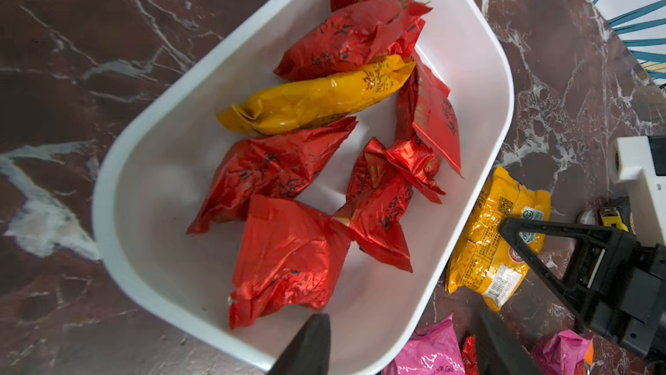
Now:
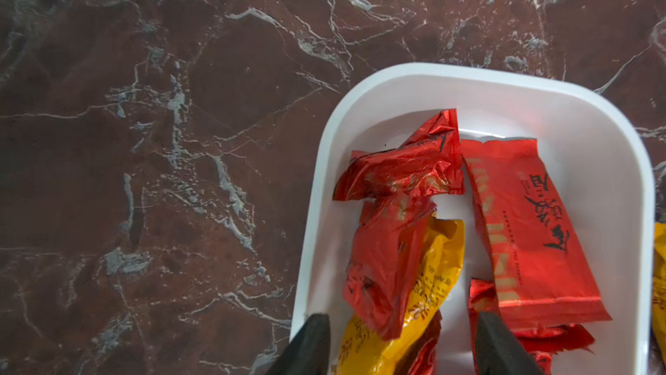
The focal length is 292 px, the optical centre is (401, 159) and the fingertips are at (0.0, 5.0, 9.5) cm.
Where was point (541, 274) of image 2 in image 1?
[438, 132]
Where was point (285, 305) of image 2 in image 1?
[191, 41]
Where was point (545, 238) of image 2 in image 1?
[445, 121]
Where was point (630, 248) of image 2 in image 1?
[482, 158]
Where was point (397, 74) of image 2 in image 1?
out of view
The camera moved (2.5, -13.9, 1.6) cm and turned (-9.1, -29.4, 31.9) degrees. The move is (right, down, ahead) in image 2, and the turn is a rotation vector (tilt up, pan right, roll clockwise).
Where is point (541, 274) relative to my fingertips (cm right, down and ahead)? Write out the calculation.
Match in image 1: (438, 132)
Lens distortion: small
Without the rotation = (438, 132) rotated by (9.1, 29.4, -31.9) degrees = (571, 7)
Disparity in y = 7 − 274 = -267 px
Pixels from centre = 7 − 159 = -152 px
Depth = (focal length × move down − pixels from centre × move ahead) / disparity = (292 × (-13.9) − (-152) × 1.6) / (-267) = (-4058.8 − (-243.2)) / (-267) = -3815.6 / (-267) = 14.3 cm
Right of the camera ≈ 6.8 cm
Down from the camera ≈ 5.3 cm
Offset = (right, down, depth) − fingertips = (6.8, 5.3, 14.3) − (0.0, 5.0, 9.5) = (6.8, 0.3, 4.8) cm
Between the fingers? no
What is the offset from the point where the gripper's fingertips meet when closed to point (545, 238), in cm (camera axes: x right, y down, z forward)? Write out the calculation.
Match in image 1: (445, 121)
Lens distortion: small
Without the rotation = (445, 121) rotated by (9.1, 29.4, -31.9) degrees = (572, -11)
Disparity in y = -11 − 238 = -249 px
Pixels from centre = -11 − 159 = -170 px
Depth = (focal length × move down − pixels from centre × move ahead) / disparity = (292 × (-13.9) − (-170) × 1.6) / (-249) = (-4058.8 − (-272)) / (-249) = -3786.8 / (-249) = 15.2 cm
Right of the camera ≈ 7.5 cm
Down from the camera ≈ 3.9 cm
Offset = (right, down, depth) − fingertips = (7.5, 3.9, 15.2) − (0.0, 5.0, 9.5) = (7.5, -1.1, 5.7) cm
Between the fingers? no
